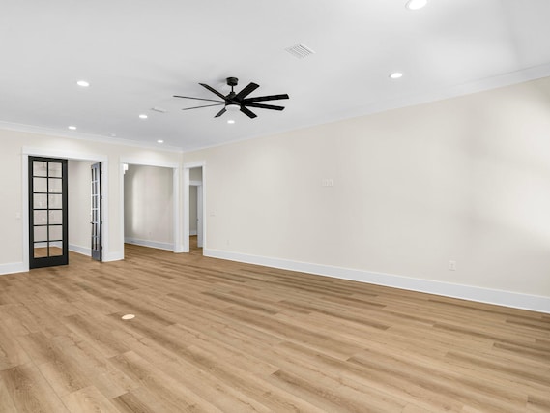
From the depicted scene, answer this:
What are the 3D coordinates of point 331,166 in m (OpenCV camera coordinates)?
(1.00, -0.71, 5.66)

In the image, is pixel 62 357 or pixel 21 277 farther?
pixel 21 277

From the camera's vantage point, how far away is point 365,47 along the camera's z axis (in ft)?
10.5

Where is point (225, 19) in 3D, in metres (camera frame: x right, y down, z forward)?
(-0.43, -1.60, 2.67)

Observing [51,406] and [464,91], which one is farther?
[464,91]

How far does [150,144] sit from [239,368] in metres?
6.54

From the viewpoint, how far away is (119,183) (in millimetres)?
7249

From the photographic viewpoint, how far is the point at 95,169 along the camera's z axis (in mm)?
7242

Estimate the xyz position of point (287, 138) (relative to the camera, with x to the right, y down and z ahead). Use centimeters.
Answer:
(25, -137, 632)

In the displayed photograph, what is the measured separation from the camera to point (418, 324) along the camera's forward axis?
343 cm

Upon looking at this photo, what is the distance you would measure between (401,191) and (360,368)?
121 inches

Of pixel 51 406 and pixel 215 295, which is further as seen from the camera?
pixel 215 295

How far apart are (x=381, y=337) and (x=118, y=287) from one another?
152 inches

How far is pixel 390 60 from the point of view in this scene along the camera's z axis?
3.50m

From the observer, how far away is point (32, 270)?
19.5 feet

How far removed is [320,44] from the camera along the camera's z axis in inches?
122

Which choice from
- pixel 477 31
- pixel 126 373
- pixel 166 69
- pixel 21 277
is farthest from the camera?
pixel 21 277

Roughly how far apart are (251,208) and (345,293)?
3.07 meters

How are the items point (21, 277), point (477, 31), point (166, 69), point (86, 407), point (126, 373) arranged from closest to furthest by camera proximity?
point (86, 407), point (126, 373), point (477, 31), point (166, 69), point (21, 277)

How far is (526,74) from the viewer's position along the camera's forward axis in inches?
152

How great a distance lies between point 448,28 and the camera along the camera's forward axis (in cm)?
289

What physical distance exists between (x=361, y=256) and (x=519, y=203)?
7.23 ft

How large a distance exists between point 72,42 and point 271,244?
4.72 m
